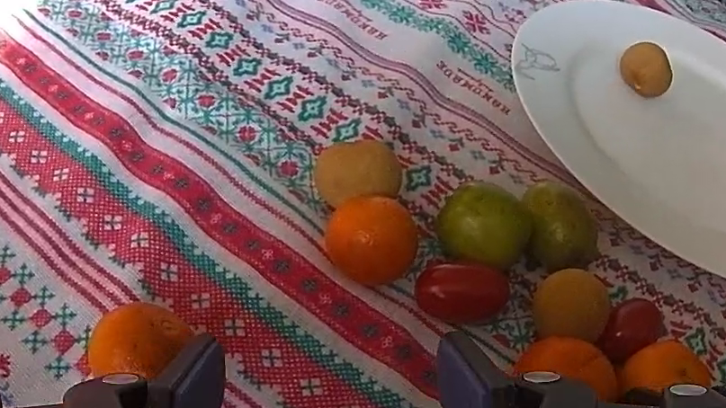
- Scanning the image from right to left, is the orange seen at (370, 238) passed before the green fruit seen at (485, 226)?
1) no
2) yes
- 1) no
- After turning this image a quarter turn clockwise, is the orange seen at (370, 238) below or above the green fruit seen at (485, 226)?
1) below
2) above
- 2) above
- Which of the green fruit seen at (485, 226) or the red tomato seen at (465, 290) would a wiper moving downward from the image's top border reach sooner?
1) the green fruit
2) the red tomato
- 1) the green fruit
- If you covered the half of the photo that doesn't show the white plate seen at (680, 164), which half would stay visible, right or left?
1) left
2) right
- 2) right
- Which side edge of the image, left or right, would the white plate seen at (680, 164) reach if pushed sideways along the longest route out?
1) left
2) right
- 1) left
